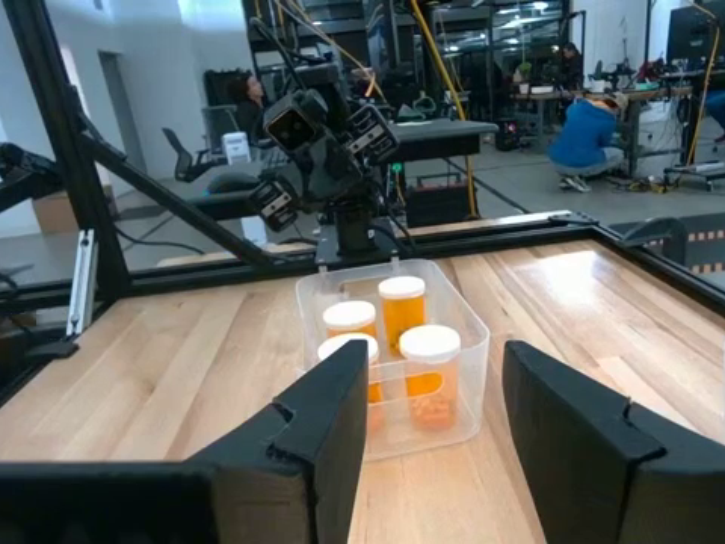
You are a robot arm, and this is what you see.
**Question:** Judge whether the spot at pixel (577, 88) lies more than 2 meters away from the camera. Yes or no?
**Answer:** yes

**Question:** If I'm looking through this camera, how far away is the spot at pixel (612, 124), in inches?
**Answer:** about 145.4 inches

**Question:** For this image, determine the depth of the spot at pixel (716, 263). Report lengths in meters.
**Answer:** about 2.413 meters

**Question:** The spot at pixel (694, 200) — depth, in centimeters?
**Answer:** about 332.4 centimeters

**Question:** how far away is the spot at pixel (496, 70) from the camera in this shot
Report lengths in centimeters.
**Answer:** about 433.8 centimeters

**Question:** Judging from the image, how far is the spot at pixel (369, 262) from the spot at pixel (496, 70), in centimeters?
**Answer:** about 424.4 centimeters

